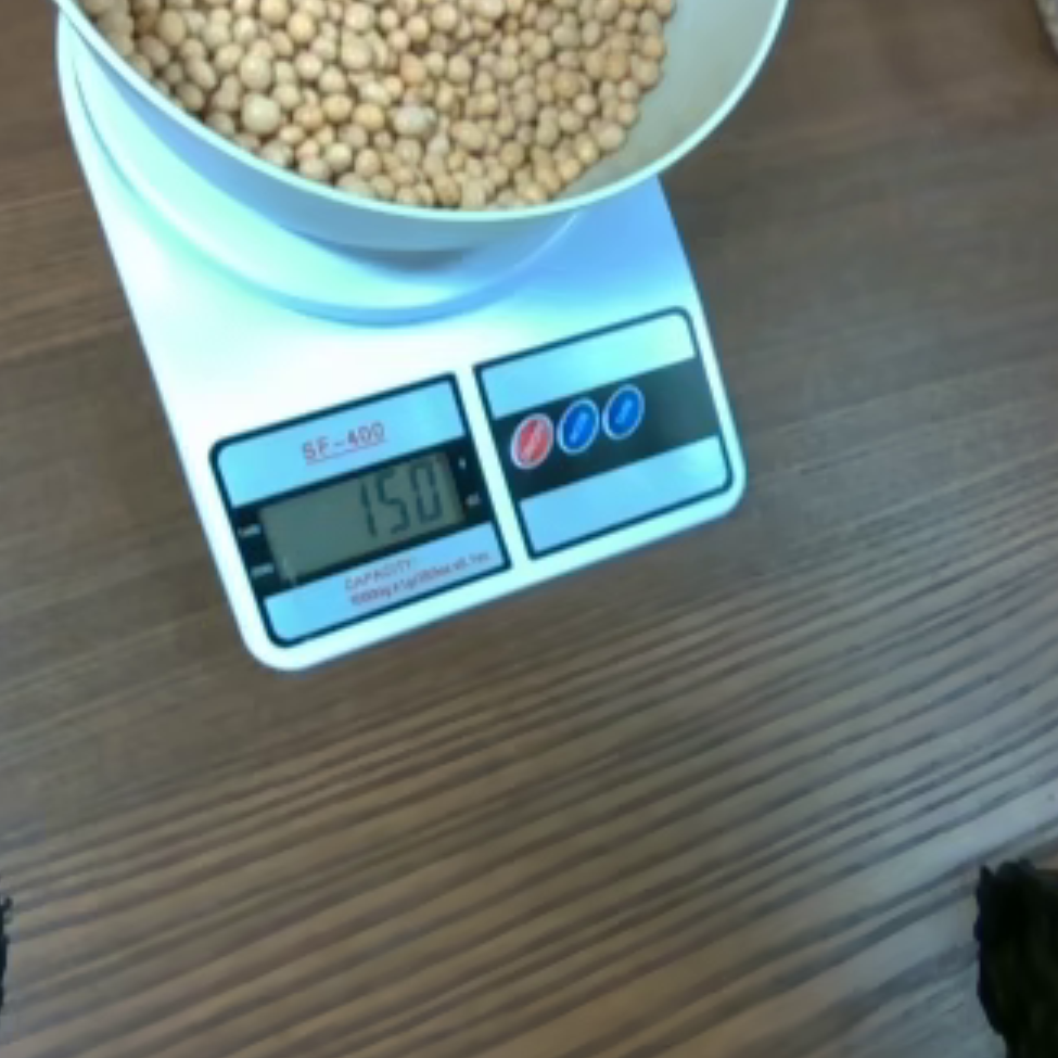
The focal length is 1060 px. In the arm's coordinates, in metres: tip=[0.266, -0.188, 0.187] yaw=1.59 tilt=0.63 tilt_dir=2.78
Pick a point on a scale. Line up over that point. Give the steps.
Scale: at (392, 515)
Going straight down, the gripper lands at: (322, 750)
Gap right in the picture ≈ 0.015 m
Gap up in the picture ≈ 0.063 m
Picture right, in the arm's axes = (cos(yaw), sin(yaw)) = (cos(1.59), sin(1.59)) = (-0.019, 1.000)
Picture up, in the arm's axes = (-sin(yaw), cos(yaw)) = (-1.000, -0.019)
Move = gap right × picture right + gap up × picture up = 0.015 × (-0.019, 1.000) + 0.063 × (-1.000, -0.019) = (-0.063, 0.014) m
New position = tip + move = (0.266, -0.188) + (-0.063, 0.014) = (0.203, -0.174) m
Length of the move = √((-0.063)² + 0.014²) = 0.065 m
Lined up already (within 0.02 m)? 0.065 ≥ 0.02, so no
